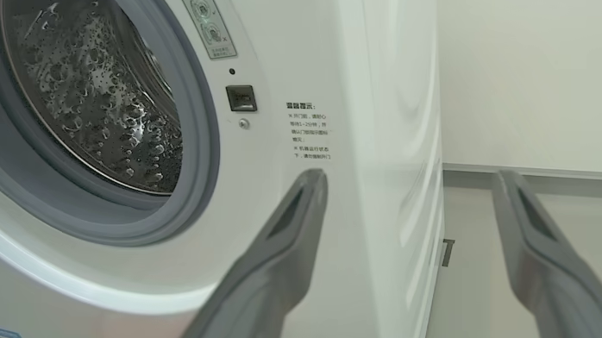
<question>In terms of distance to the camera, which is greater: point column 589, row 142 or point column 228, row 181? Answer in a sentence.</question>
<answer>Point column 589, row 142 lies farther out.</answer>
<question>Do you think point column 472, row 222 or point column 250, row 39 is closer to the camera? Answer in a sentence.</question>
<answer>It's point column 250, row 39.</answer>
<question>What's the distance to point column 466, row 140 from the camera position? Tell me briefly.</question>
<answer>0.972 metres from the camera.</answer>
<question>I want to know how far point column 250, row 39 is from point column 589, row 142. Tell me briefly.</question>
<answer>~0.863 metres</answer>
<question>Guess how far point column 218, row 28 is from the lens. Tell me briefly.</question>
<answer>Depth: 0.341 metres.</answer>
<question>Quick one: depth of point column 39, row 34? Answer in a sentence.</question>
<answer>That's 0.622 metres.</answer>
